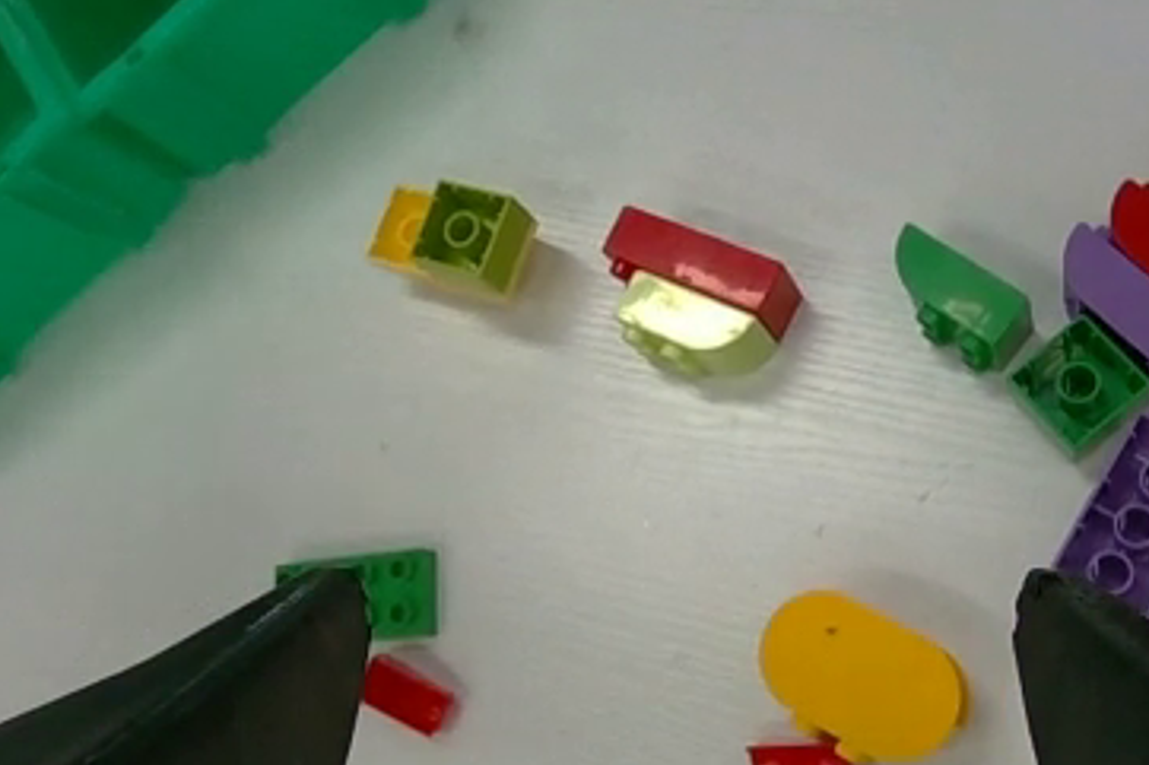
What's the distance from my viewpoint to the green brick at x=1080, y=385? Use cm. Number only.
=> 39.7
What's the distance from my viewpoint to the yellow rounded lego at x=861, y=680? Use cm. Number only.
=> 37.2
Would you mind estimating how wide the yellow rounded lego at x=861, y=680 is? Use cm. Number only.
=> 3.8
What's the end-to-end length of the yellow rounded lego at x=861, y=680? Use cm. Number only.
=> 6.3
